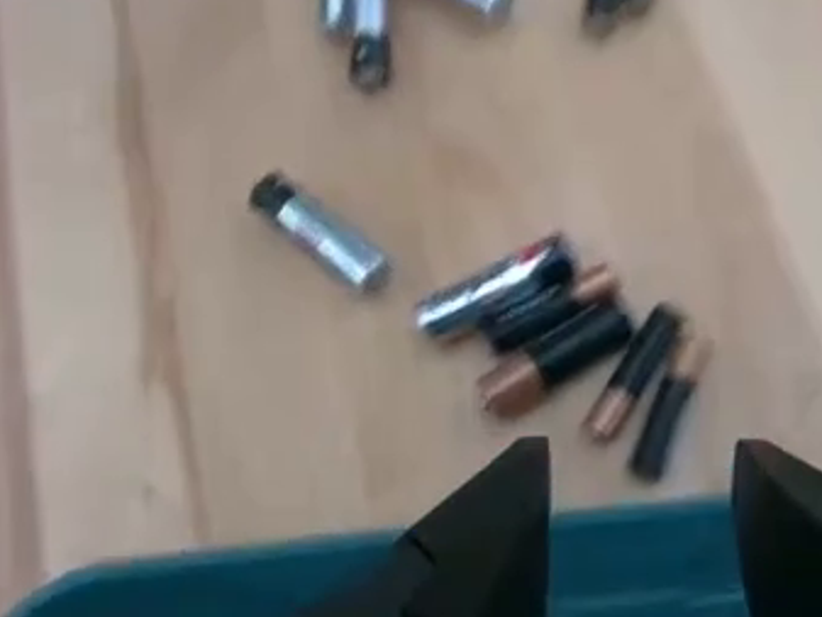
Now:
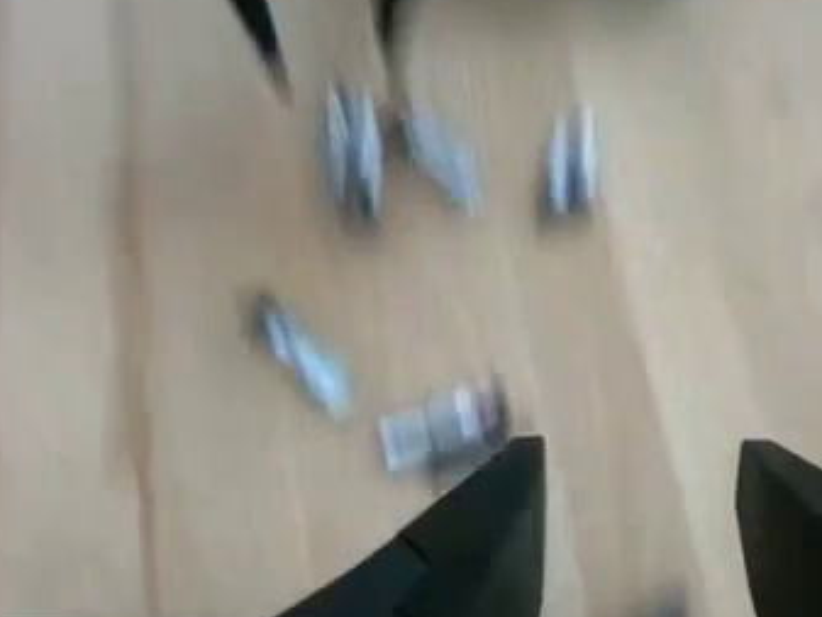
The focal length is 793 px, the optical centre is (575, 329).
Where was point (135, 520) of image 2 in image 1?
[174, 442]
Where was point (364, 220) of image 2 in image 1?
[375, 64]
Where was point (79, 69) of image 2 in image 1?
out of view
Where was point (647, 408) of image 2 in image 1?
[763, 217]
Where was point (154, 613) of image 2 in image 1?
[206, 538]
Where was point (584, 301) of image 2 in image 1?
[659, 99]
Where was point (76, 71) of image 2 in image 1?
out of view
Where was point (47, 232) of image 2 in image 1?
[55, 157]
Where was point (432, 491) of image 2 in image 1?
[495, 363]
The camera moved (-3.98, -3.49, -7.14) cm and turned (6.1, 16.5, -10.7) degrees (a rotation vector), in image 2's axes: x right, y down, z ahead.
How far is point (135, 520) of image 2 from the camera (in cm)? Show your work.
In image 1: (174, 442)
Lens distortion: small
With the camera's turn undone = (174, 442) rotated by (-6.1, -16.5, 10.7) degrees = (-213, 445)
Shift in x = -213 - 135 = -348 px
Pixels from centre = -213 - 575 = -788 px
Depth = (focal length * move right - pixels from centre * move ahead) / shift = (793 * (-3.98) - (-788) * (-7.14)) / (-348) = (-3156.14 - 5626.32) / (-348) = -8782.46 / (-348) = 25.2 cm
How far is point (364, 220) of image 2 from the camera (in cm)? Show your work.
In image 1: (375, 64)
Lens distortion: small
With the camera's turn undone = (375, 64) rotated by (-6.1, -16.5, 10.7) degrees = (171, 74)
Shift in x = 171 - 364 = -193 px
Pixels from centre = 171 - 575 = -404 px
Depth = (focal length * move right - pixels from centre * move ahead) / shift = (793 * (-3.98) - (-404) * (-7.14)) / (-193) = (-3156.14 - 2884.56) / (-193) = -6040.7 / (-193) = 31.3 cm
